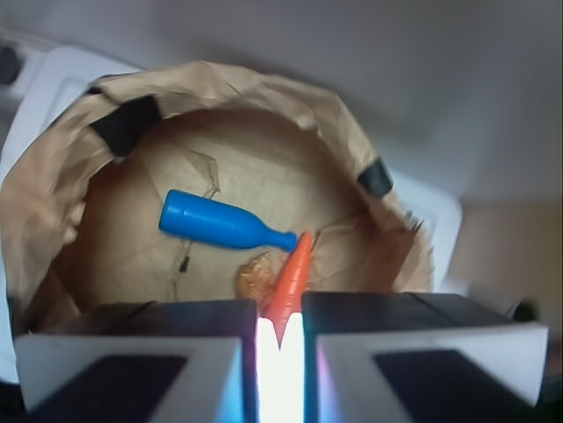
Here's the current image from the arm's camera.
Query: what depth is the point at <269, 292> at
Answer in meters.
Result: 0.266
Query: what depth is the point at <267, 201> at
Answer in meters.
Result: 0.287
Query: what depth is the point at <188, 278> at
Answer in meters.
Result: 0.272
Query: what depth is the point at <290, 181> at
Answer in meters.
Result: 0.292
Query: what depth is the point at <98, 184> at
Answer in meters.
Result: 0.252
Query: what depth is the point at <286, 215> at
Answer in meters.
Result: 0.291
